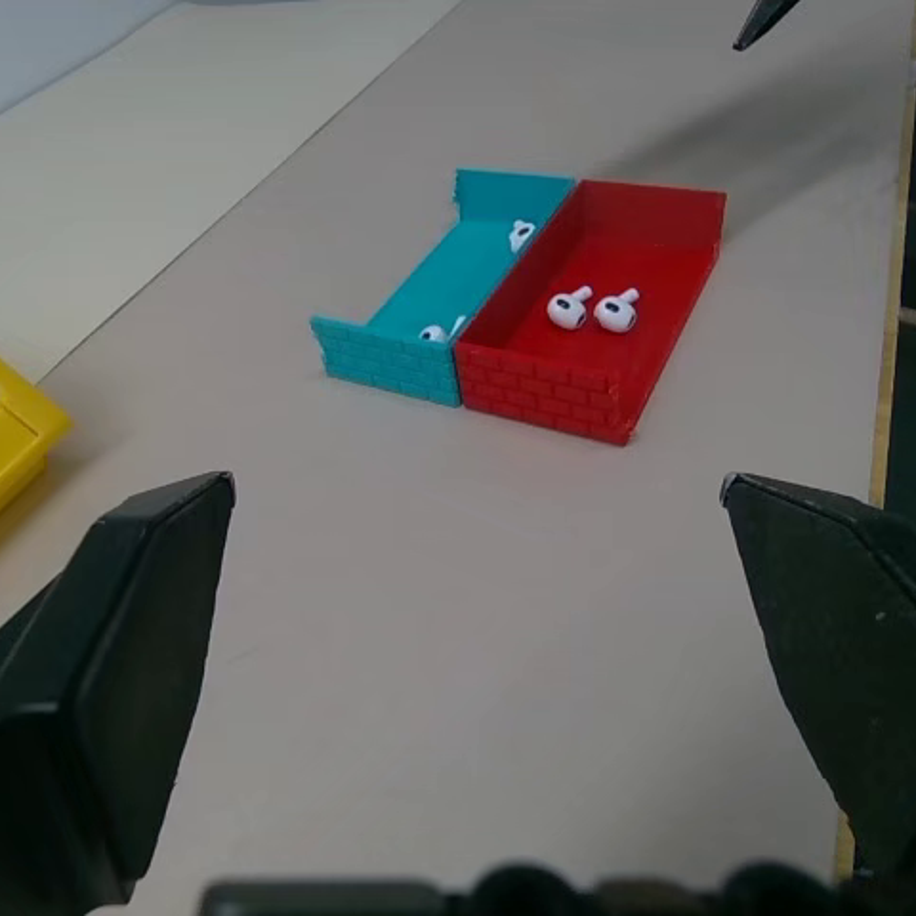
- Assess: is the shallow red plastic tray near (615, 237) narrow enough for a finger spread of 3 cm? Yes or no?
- No.
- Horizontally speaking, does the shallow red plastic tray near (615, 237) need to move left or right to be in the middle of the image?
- Left.
